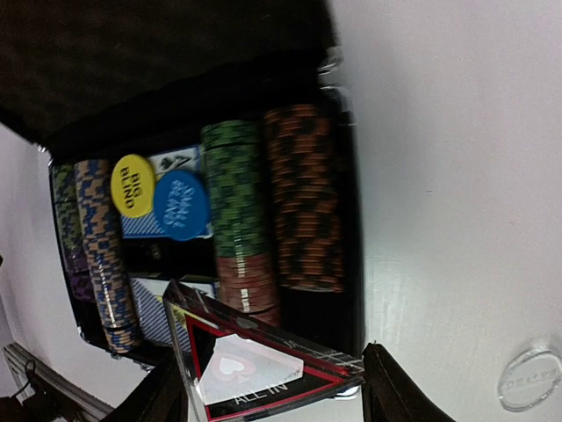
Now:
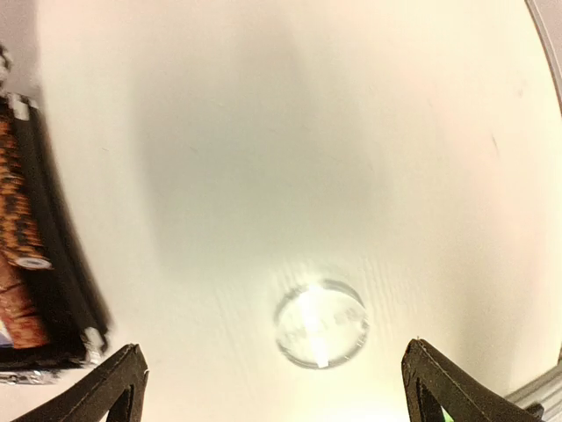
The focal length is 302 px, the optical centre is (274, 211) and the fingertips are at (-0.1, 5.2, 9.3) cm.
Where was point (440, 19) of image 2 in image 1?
out of view
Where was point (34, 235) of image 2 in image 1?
[341, 265]
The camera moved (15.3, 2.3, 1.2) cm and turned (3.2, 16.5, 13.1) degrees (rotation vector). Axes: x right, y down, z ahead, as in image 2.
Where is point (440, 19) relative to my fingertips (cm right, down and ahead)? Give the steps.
Match in image 1: out of view, so can't triangulate
Estimated depth ~ 16.8 cm
Right of the camera ~ 12.2 cm
Down from the camera ~ -14.1 cm
Offset = (right, down, depth) - fingertips = (12.2, -14.1, 16.8) - (-0.1, 5.2, 9.3) = (12.3, -19.3, 7.5) cm
Is that point where the fingertips would close? no
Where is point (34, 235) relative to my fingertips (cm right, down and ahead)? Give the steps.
Match in image 1: (341, 265)
Lens distortion: too large to triangulate
Estimated depth ~ 16.1 cm
Right of the camera ~ -16.4 cm
Down from the camera ~ 1.6 cm
Offset = (right, down, depth) - fingertips = (-16.4, 1.6, 16.1) - (-0.1, 5.2, 9.3) = (-16.3, -3.6, 6.8) cm
Is that point where the fingertips would close? no
